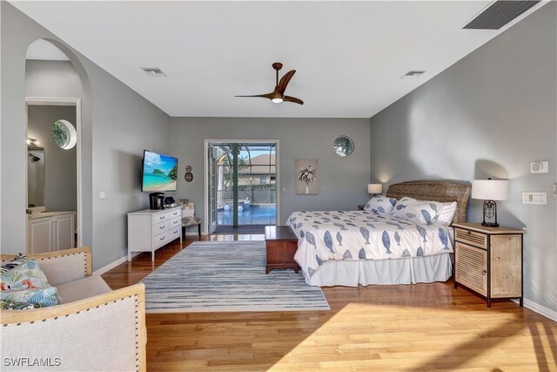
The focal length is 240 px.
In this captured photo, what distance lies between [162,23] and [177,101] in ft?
8.52

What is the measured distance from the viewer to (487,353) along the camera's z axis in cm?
183

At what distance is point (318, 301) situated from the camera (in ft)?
8.54

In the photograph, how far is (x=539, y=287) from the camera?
2.37 m

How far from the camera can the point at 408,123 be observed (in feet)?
15.2

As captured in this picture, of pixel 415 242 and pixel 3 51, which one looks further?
pixel 415 242

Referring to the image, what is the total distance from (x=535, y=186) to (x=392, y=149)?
294 cm

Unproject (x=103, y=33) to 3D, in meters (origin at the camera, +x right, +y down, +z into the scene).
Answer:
(-1.96, -1.70, 2.66)

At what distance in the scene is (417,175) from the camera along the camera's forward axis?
4.38 m

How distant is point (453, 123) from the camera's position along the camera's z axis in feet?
11.5

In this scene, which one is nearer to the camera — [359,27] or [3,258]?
[3,258]

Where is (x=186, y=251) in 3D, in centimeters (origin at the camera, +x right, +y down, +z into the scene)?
(-174, 123, 452)

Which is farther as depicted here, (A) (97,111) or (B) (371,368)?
(A) (97,111)

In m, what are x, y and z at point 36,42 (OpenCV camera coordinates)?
(-2.98, -1.77, 2.94)

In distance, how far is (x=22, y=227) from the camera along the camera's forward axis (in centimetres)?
233

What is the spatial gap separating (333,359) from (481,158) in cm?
300

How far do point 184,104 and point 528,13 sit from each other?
17.3ft

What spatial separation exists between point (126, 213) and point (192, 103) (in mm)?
2531

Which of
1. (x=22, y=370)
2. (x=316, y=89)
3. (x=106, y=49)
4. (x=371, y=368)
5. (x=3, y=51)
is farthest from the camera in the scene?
(x=316, y=89)

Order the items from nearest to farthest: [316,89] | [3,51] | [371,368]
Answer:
[371,368]
[3,51]
[316,89]

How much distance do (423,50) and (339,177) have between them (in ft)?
11.9

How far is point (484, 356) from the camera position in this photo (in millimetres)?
1793

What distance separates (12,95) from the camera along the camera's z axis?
88.0 inches
